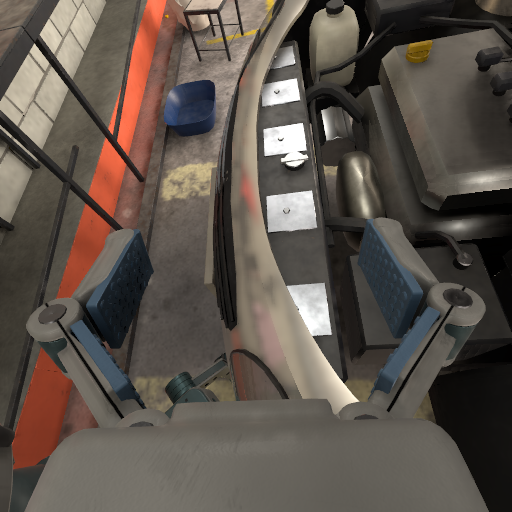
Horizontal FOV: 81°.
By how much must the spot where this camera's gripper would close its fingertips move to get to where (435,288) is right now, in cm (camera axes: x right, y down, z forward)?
(5.7, 1.5, -4.3)

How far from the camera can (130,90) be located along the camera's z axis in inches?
83.05

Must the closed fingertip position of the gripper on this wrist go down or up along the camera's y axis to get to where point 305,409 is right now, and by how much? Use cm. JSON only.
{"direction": "down", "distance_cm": 3.5}

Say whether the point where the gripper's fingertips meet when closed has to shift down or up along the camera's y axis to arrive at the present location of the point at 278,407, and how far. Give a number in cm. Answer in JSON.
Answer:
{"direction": "down", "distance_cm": 3.5}

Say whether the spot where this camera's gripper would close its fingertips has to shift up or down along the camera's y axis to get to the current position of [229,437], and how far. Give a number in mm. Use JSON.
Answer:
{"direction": "down", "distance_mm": 36}

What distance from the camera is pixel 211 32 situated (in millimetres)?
2549

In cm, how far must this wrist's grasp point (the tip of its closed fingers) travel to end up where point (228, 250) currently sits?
47.5

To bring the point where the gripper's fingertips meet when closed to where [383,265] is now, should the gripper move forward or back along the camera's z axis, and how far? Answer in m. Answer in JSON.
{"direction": "back", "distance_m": 0.024}

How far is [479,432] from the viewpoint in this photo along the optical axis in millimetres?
613

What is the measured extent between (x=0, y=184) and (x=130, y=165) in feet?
2.090

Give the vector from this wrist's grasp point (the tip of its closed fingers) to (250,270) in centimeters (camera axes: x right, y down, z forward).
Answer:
(-0.9, 3.1, 40.4)

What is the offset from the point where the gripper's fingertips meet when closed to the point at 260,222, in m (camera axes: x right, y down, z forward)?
(0.009, -0.058, 0.424)

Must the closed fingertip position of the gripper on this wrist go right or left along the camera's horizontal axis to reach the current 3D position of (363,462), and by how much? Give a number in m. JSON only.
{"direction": "right", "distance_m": 0.018}

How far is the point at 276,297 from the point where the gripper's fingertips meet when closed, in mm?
358

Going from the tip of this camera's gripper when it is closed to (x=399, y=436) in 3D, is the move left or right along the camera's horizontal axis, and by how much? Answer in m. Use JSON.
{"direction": "right", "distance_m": 0.025}

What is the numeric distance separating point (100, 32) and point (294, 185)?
277.8cm

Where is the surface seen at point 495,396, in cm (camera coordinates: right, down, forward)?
(47.1, 27.6, 59.1)

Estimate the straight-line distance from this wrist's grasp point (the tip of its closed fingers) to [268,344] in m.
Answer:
0.364

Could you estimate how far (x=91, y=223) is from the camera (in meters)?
1.573

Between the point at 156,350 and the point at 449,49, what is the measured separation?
1.418 metres
